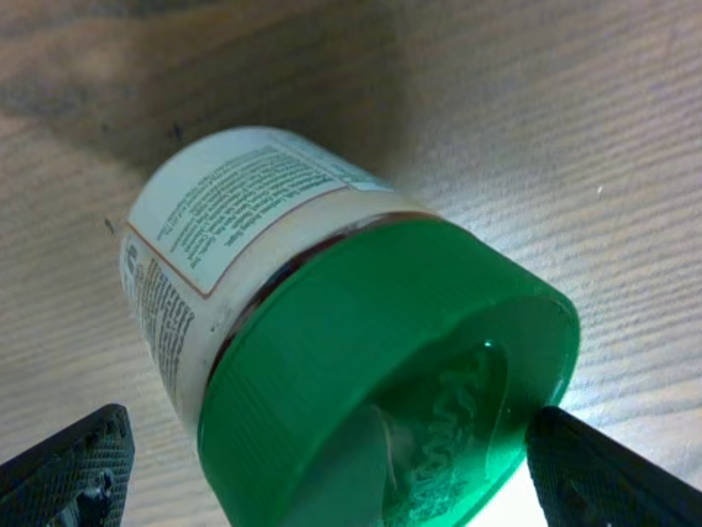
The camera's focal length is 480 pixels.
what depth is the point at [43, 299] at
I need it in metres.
Estimated at 0.153m.
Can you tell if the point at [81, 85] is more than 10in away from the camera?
Nope.
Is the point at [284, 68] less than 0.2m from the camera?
Yep.
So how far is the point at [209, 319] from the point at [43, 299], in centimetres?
Approximately 10.9cm.
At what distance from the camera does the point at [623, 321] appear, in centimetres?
16.6cm.
